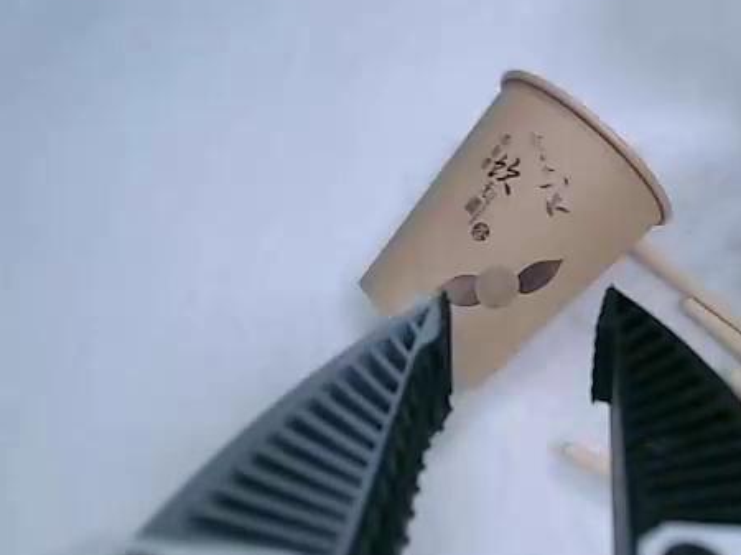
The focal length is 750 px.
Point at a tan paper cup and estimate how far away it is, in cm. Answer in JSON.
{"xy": [544, 196], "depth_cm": 20.1}
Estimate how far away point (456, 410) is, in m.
0.23
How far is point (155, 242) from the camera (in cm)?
30.3
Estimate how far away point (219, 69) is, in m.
0.35
